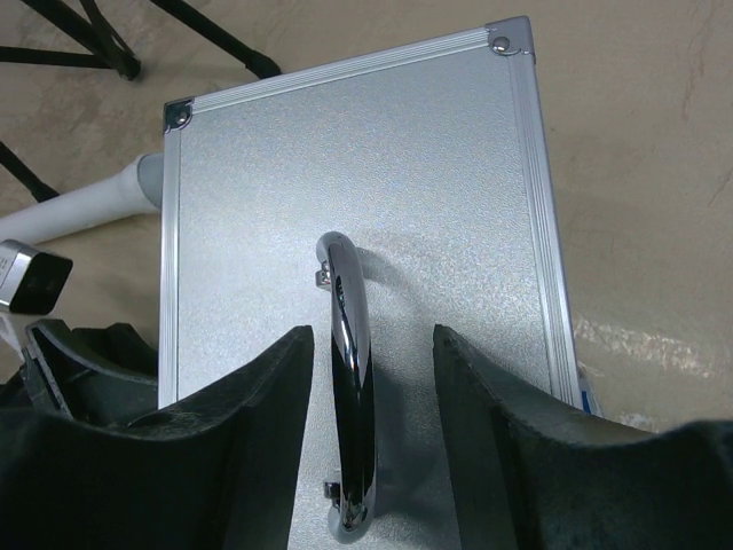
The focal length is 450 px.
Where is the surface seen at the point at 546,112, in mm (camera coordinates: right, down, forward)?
(120, -118, 313)

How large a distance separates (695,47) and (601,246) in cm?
14.6

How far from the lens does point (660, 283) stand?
0.913 ft

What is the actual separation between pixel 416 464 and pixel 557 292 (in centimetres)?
7.2

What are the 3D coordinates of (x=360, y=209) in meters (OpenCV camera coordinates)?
(-0.006, -0.027, 0.167)

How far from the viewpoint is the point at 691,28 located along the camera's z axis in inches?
11.63

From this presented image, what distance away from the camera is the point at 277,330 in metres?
0.169

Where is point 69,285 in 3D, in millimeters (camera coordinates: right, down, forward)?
(-280, 3, 407)

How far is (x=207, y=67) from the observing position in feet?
1.313

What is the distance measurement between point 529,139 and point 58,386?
0.266 m

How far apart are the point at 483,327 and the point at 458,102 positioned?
8.3 centimetres

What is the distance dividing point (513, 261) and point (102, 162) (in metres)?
0.418

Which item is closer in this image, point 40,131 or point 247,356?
point 247,356

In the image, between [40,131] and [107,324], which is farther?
[40,131]

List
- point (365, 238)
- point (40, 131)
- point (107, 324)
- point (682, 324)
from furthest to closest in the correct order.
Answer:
1. point (40, 131)
2. point (107, 324)
3. point (682, 324)
4. point (365, 238)

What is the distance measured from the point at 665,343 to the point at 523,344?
18.4 centimetres

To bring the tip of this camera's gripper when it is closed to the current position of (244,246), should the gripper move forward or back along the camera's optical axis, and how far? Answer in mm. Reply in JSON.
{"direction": "forward", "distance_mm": 29}

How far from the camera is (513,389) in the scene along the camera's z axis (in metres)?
0.091

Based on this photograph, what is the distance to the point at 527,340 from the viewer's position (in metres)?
0.143

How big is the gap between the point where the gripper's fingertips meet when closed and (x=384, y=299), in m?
0.016

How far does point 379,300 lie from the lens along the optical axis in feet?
0.524

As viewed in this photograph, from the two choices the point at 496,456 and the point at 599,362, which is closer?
the point at 496,456

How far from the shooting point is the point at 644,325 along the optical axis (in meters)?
0.277

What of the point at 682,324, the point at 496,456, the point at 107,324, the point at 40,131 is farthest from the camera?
the point at 40,131

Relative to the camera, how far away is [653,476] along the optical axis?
3.8 centimetres

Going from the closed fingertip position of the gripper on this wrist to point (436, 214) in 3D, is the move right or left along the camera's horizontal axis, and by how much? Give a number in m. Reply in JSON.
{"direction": "right", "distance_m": 0.023}

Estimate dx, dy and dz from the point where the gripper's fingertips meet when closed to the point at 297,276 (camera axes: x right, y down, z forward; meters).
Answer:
(-0.028, -0.020, 0.021)
